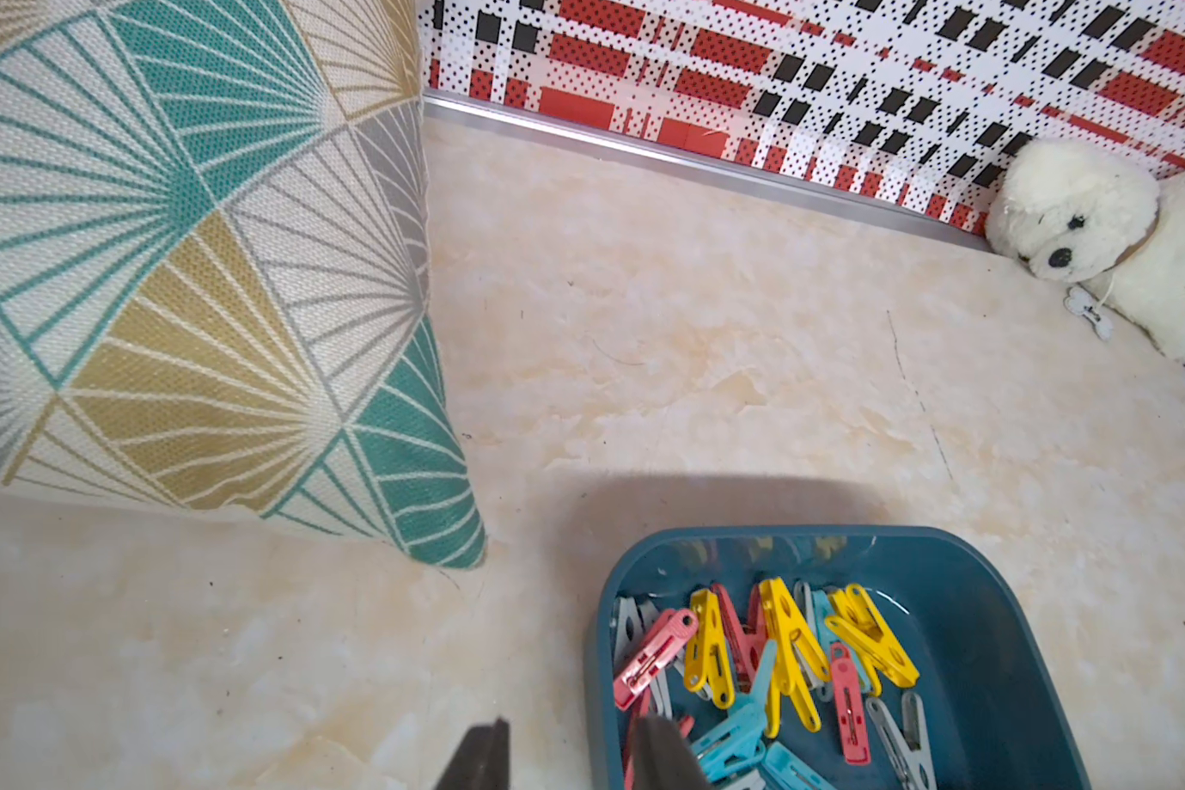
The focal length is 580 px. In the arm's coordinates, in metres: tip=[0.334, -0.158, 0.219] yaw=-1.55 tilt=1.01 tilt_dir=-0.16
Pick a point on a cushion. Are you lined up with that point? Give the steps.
Cushion: pixel (92, 224)
Going straight down, the gripper lands at: (444, 766)
Gap right in the image ≈ -0.132 m
Gap up in the image ≈ 0.132 m
Image right, in the arm's axes = (cos(yaw), sin(yaw)) = (cos(-1.55), sin(-1.55)) = (0.021, -1.000)
Image up, in the arm's axes = (-sin(yaw), cos(yaw)) = (1.000, 0.021)
Move = gap right × image right + gap up × image up = -0.132 × (0.021, -1.000) + 0.132 × (1.000, 0.021) = (0.129, 0.135) m
Target = tip + move = (0.334, -0.158) + (0.129, 0.135) = (0.463, -0.023) m
Length of the move = √(0.129² + 0.135²) = 0.187 m
Lined up (within 0.02 m)? 0.187 ≥ 0.02, so no
